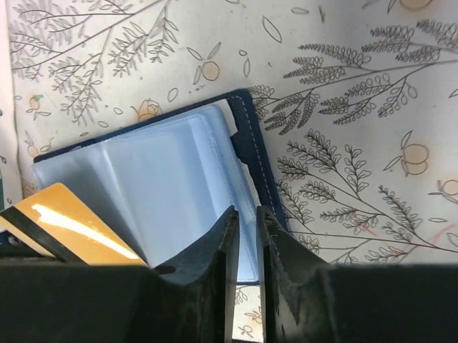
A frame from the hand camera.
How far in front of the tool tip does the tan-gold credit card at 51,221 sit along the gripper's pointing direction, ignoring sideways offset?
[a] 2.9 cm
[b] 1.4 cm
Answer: [b] 1.4 cm
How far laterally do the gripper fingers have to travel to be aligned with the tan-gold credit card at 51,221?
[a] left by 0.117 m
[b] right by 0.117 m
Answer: [a] left by 0.117 m
